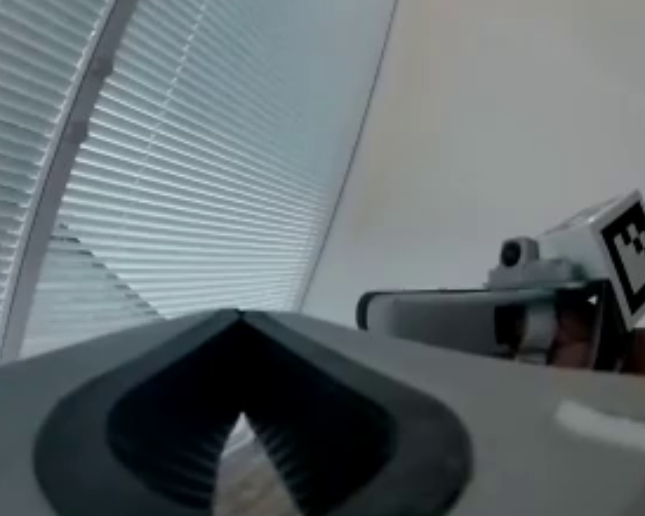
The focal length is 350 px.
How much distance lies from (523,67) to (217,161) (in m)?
1.319

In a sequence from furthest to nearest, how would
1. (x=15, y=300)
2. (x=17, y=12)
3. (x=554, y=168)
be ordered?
(x=554, y=168)
(x=15, y=300)
(x=17, y=12)

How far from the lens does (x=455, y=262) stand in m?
1.365

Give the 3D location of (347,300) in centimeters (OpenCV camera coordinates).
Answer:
(9.5, 16.3, 145.0)

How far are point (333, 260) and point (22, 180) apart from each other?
116.8cm

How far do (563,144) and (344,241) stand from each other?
92.8cm

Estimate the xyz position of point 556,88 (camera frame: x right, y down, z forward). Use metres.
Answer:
(0.981, -0.595, 1.259)

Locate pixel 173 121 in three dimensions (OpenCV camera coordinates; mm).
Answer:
(-292, -260, 620)

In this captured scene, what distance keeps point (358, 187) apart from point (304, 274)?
0.407 m

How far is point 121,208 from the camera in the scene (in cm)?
60.0

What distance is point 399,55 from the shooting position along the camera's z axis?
1.411 m

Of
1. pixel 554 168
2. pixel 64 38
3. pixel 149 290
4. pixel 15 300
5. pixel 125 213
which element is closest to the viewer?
pixel 64 38

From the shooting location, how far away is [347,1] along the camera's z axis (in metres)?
1.017

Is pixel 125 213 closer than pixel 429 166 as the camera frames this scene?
Yes

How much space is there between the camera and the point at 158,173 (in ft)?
2.120

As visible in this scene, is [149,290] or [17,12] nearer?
[17,12]

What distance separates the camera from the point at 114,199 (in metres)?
0.575

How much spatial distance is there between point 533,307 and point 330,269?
4.198 ft

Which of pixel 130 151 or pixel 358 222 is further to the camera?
pixel 358 222

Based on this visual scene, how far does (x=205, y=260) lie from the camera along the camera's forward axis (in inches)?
34.91

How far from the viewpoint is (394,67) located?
1.415m

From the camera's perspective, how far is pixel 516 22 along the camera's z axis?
128.7 cm

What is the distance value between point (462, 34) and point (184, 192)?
4.538 feet
